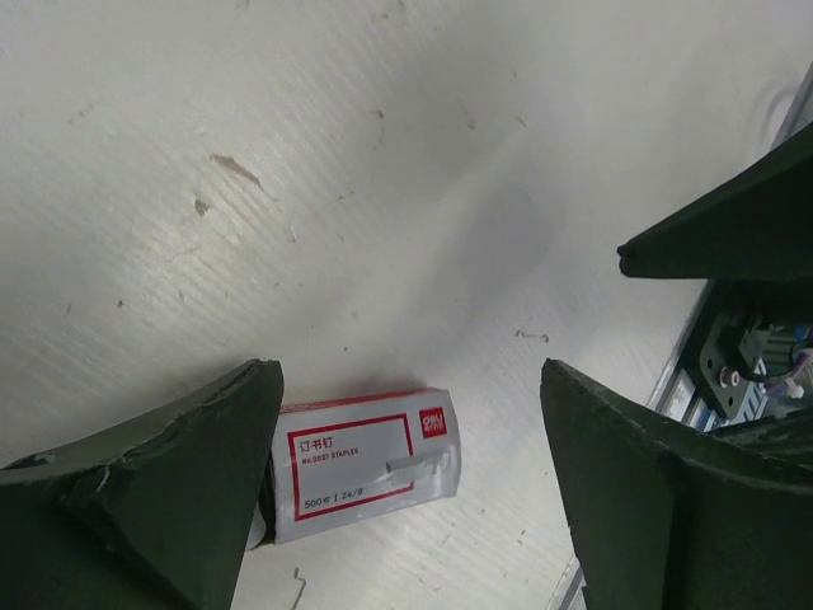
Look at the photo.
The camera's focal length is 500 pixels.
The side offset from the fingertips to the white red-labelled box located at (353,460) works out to 0.7 in to the left.
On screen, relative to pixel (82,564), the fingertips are higher.
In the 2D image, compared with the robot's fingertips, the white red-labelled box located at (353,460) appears lower.
